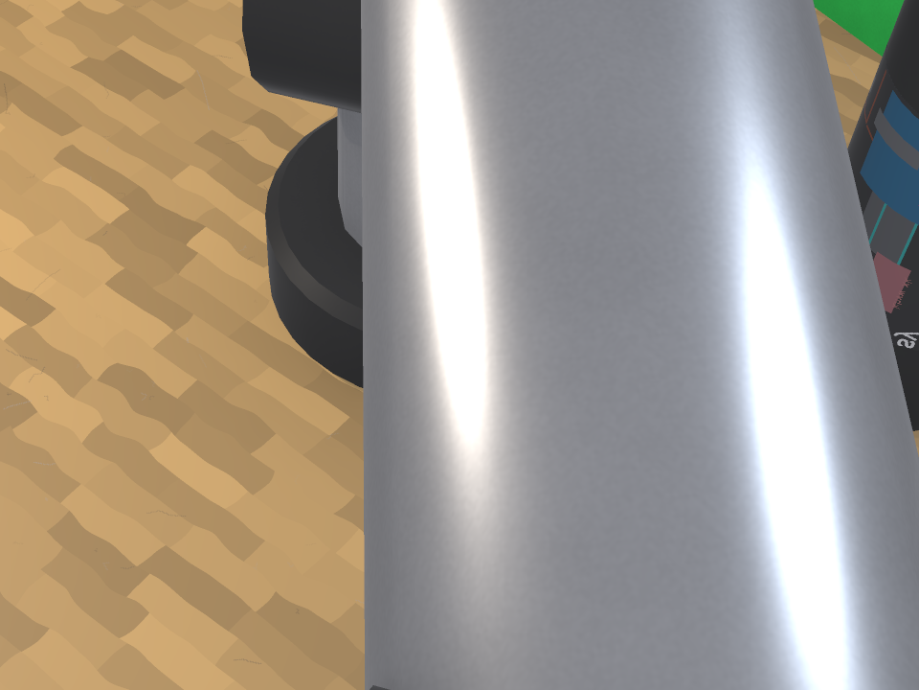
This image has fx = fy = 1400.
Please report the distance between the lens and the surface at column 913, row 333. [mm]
392mm
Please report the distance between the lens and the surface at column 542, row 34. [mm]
160mm
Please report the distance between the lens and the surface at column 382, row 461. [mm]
153mm
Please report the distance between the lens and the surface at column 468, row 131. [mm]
157mm
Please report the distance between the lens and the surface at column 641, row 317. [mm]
138mm
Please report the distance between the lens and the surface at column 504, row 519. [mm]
132mm
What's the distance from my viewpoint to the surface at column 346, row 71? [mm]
346mm
